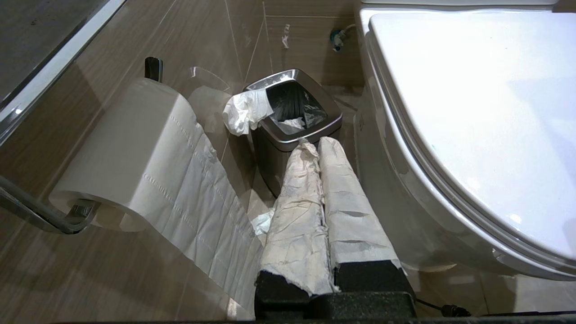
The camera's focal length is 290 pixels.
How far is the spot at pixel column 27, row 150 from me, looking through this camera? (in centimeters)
20.6 centimeters
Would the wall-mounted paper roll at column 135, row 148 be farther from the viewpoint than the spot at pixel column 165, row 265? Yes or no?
no
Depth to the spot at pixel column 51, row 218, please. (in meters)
0.155 meters
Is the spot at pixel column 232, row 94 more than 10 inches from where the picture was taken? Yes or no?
yes
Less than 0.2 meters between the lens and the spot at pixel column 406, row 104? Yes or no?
no
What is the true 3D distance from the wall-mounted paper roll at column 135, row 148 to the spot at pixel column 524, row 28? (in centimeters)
68.9 centimeters
